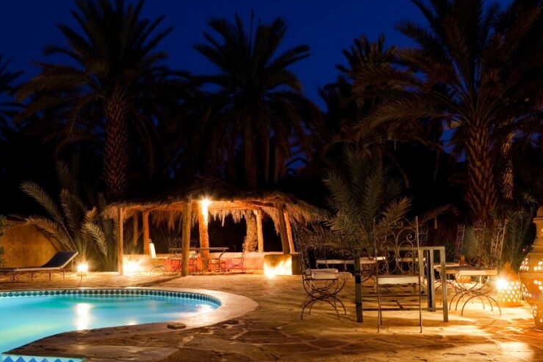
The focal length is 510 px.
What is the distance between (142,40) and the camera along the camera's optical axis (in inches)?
684

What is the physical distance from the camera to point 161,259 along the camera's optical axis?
15379 mm

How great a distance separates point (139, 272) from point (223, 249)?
9.83 feet

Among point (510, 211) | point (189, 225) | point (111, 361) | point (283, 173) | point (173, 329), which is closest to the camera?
point (111, 361)

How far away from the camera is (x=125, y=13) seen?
1731 centimetres

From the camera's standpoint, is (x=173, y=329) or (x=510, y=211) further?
(x=510, y=211)

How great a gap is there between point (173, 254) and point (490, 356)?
12276 mm

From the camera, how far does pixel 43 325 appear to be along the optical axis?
8.50 meters

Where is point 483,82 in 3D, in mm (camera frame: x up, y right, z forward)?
(2099, 4520, 11078)

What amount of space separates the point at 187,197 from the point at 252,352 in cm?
1027

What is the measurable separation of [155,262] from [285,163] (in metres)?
5.59

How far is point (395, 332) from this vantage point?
204 inches

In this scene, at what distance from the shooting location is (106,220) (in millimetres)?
16750

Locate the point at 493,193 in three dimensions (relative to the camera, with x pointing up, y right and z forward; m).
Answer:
(-0.29, 4.96, 11.50)

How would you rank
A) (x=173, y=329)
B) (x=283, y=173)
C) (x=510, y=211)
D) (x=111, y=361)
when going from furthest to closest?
(x=283, y=173) > (x=510, y=211) > (x=173, y=329) > (x=111, y=361)

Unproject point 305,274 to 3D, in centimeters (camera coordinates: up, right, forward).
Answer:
(-120, 43, 644)

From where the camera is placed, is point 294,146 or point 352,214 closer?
point 352,214

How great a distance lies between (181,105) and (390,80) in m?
7.92

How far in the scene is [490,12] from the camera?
11.8 meters

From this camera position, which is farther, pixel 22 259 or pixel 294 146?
pixel 294 146

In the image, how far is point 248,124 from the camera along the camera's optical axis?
1634 centimetres

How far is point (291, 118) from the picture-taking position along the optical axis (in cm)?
1635

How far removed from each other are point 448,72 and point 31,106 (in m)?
13.0
